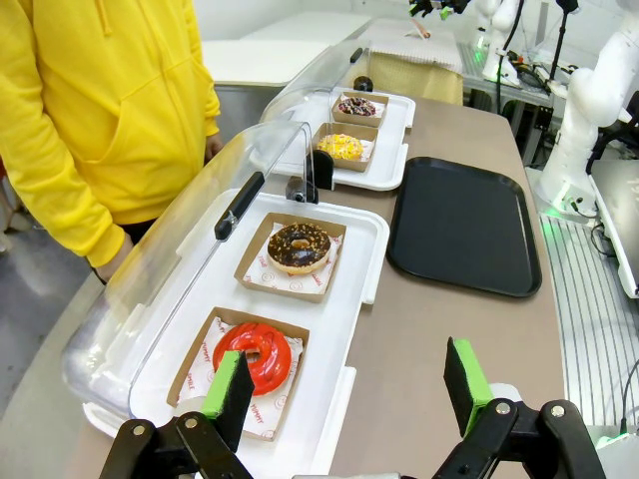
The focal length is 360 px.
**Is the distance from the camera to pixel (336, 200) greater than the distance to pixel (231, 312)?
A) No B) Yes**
B

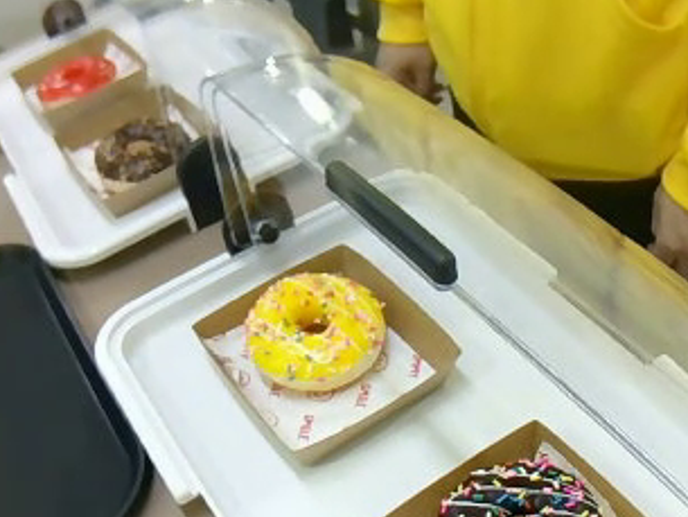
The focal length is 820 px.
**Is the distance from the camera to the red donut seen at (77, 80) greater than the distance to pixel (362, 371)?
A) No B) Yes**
B

